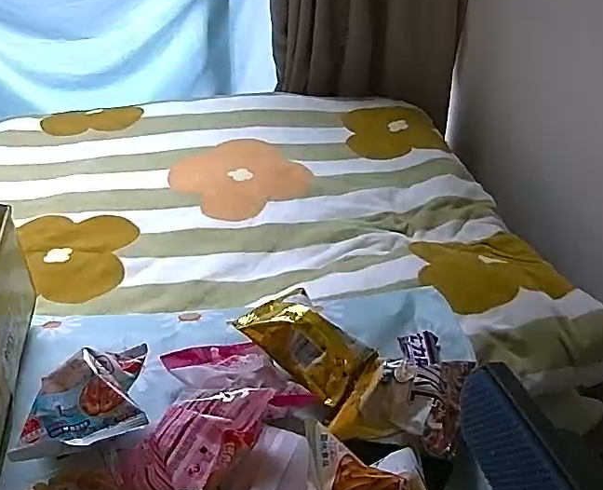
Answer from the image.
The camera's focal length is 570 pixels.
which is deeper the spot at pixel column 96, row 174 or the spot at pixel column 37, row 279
The spot at pixel column 96, row 174
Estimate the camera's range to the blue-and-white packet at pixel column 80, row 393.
Approx. 1.3 ft
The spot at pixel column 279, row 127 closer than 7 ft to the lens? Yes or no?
Yes
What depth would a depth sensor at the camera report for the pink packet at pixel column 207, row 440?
Approx. 1.3 ft
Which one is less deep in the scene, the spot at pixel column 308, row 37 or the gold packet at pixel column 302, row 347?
The gold packet at pixel column 302, row 347
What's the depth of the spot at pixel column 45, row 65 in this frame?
Approx. 4.9 ft
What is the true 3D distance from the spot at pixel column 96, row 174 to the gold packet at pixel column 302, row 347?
Approx. 2.6 ft
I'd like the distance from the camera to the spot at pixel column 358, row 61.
Approx. 4.9 ft
